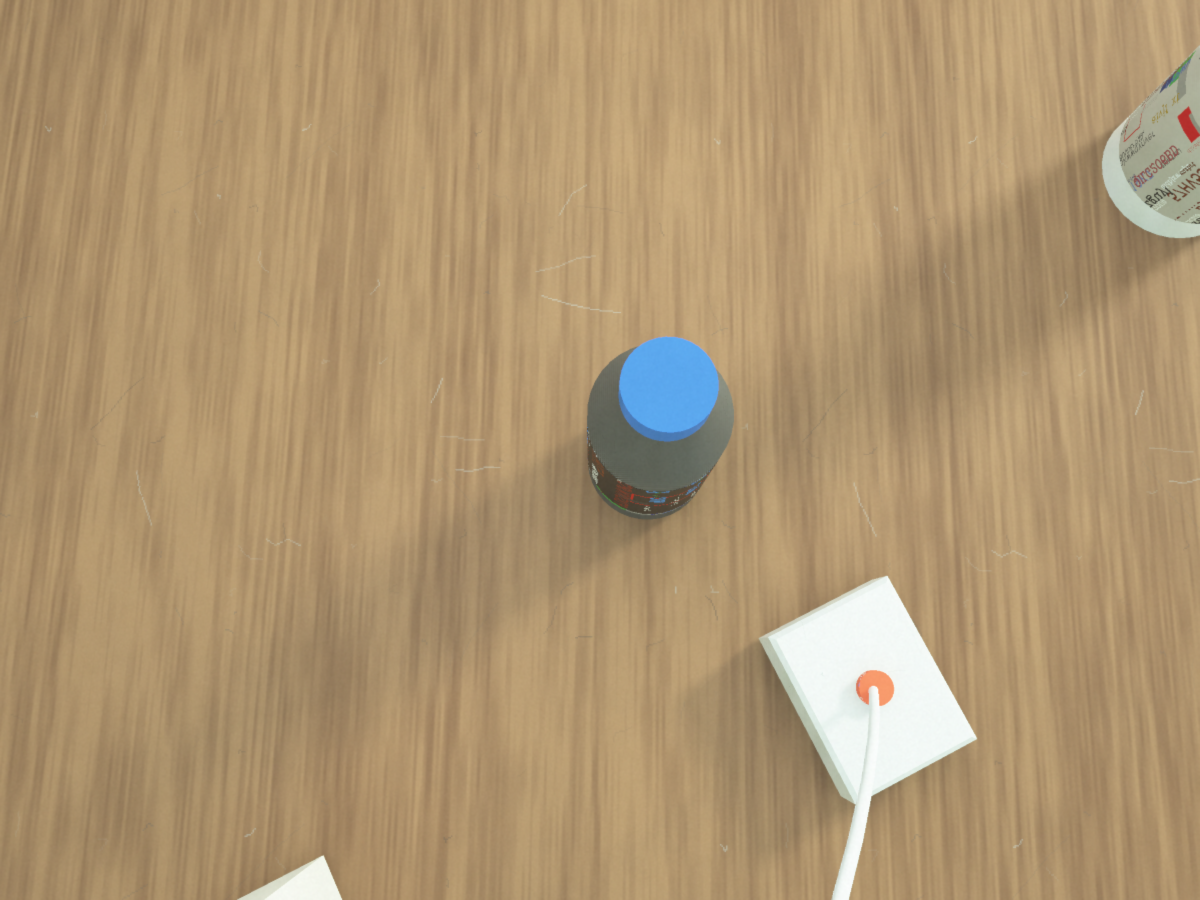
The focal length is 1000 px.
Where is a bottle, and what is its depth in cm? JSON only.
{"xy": [656, 427], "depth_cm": 30.1}
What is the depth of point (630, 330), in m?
0.437
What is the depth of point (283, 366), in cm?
43.2
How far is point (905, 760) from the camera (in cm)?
37.6
